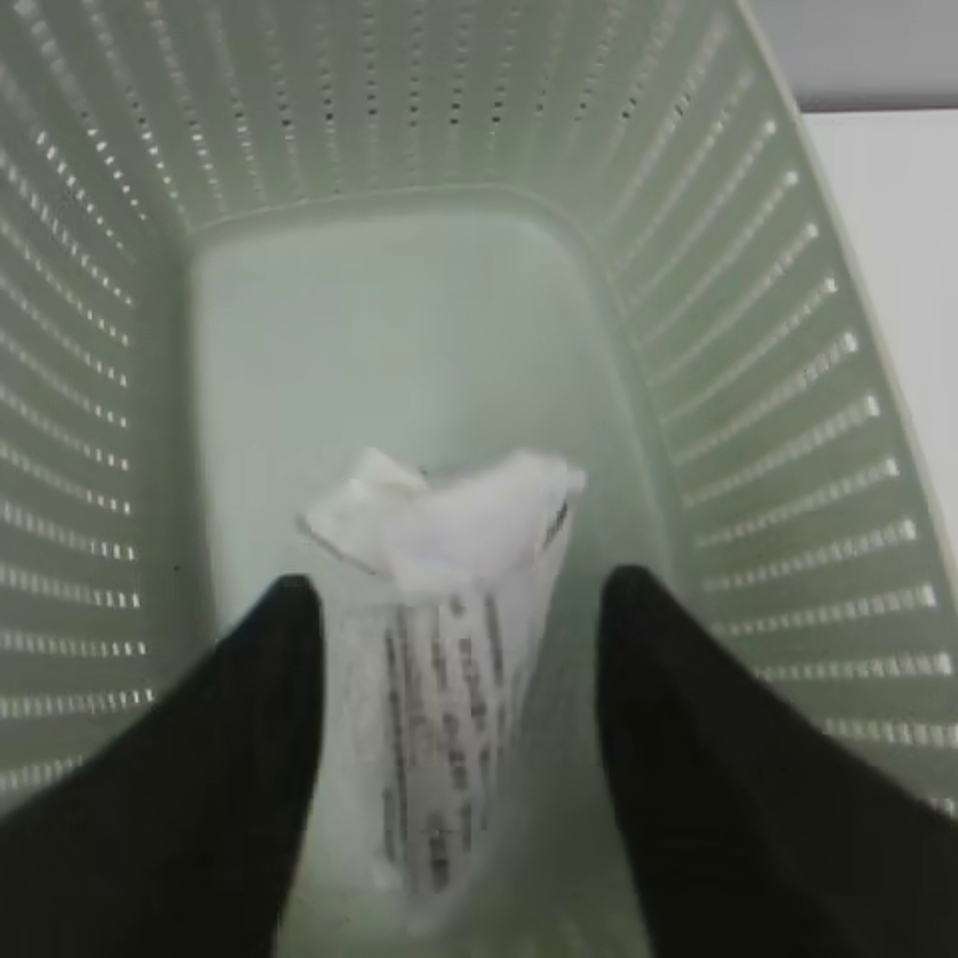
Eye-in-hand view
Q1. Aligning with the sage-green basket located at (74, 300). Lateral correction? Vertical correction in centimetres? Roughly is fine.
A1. 7 cm left, then 2 cm up

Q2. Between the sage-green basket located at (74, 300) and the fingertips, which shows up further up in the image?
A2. the sage-green basket located at (74, 300)

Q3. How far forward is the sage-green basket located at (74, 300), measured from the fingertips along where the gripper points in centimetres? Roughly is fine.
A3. about 9 cm

